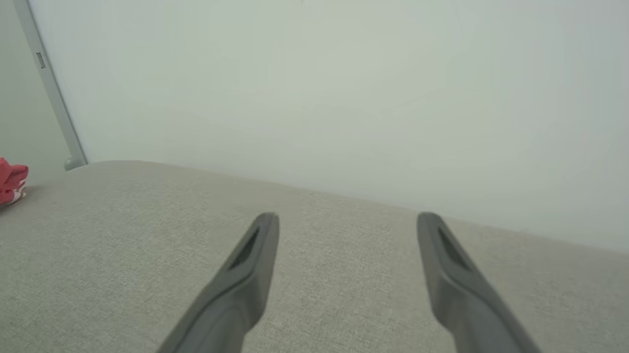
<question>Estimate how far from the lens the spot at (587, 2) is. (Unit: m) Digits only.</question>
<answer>0.409</answer>
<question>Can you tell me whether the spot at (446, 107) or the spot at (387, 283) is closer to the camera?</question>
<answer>spot at (387, 283)</answer>
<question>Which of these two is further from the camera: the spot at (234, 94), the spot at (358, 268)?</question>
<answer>spot at (234, 94)</answer>
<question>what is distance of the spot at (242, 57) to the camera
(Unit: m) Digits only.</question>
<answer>0.665</answer>
